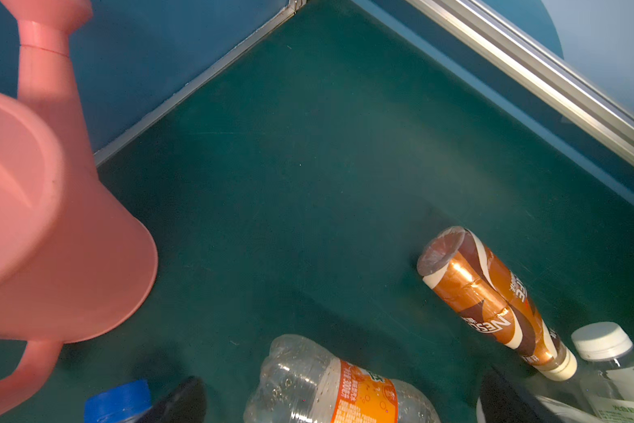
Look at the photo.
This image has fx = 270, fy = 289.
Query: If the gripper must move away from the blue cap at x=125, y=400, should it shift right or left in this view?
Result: right
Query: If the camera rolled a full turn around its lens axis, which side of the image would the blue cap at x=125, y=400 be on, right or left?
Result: left
